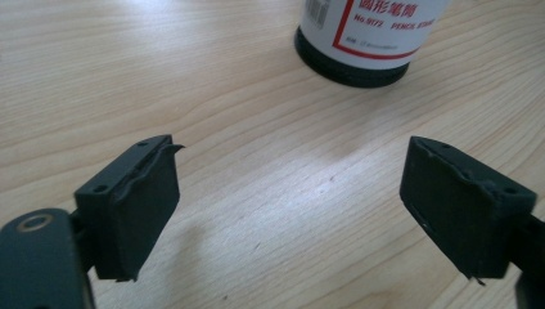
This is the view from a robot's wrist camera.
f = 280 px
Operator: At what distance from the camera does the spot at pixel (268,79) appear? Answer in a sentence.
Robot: From the lens, the spot at pixel (268,79) is about 177 mm away.
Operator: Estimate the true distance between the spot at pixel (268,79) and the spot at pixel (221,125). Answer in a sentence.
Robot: The actual distance between the spot at pixel (268,79) and the spot at pixel (221,125) is close to 47 mm.
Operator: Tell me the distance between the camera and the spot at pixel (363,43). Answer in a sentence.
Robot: The distance from the camera to the spot at pixel (363,43) comes out to 156 mm.
